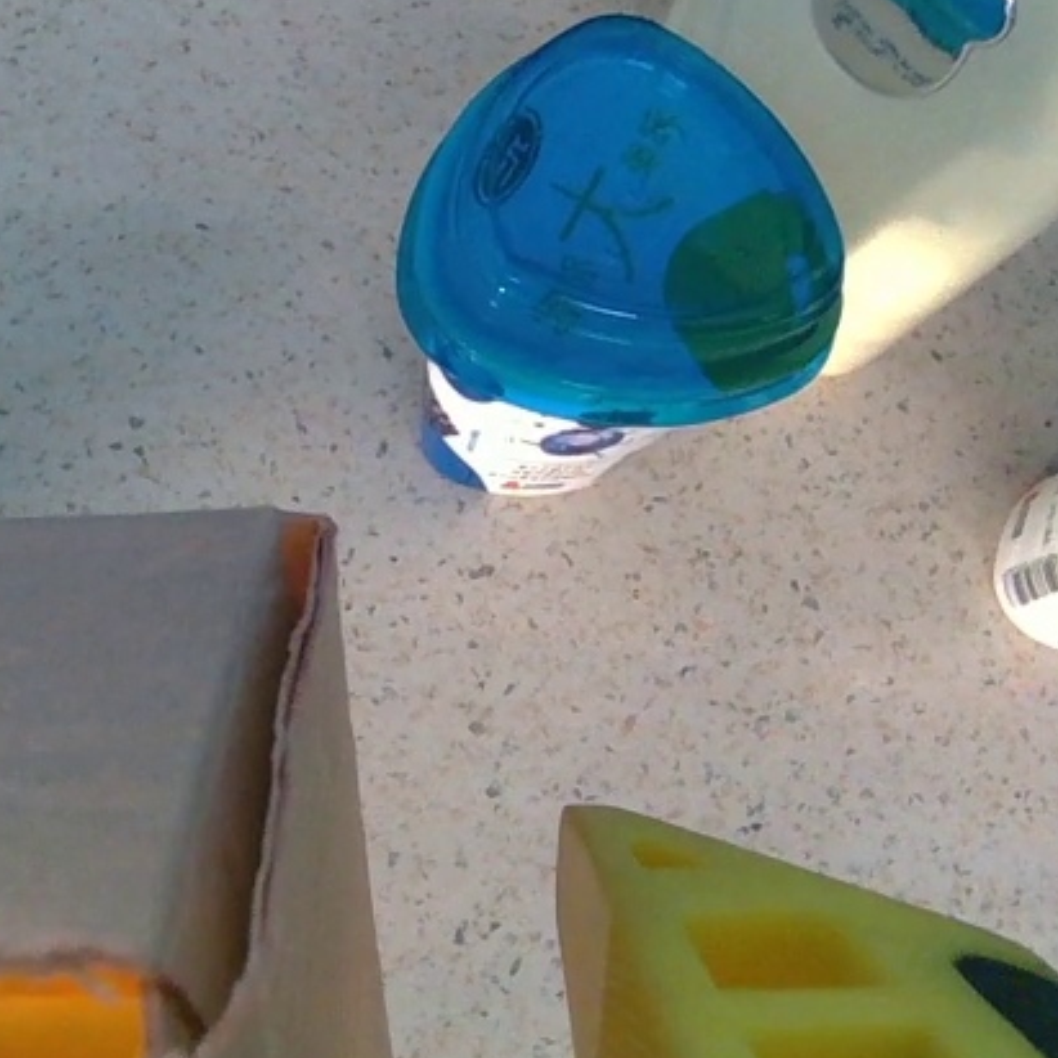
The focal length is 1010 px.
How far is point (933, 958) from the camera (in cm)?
6.3
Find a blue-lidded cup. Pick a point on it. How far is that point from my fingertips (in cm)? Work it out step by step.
Where the fingertips would meet: pixel (435, 860), depth ~ 9.3 cm
Blue-lidded cup: pixel (619, 238), depth ~ 21.1 cm
Forward = object depth - fingertip depth = 21.1 - 9.3 = 11.8 cm
Right of the fingertips ~ 4.0 cm
Down from the fingertips ~ -8.7 cm
Distance = sqrt(forward**2 + right**2 + down**2) = sqrt(11.8**2 + 4.0**2 + (-8.7)**2) = 15.2 cm
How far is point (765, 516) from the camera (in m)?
0.312
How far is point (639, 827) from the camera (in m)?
0.084
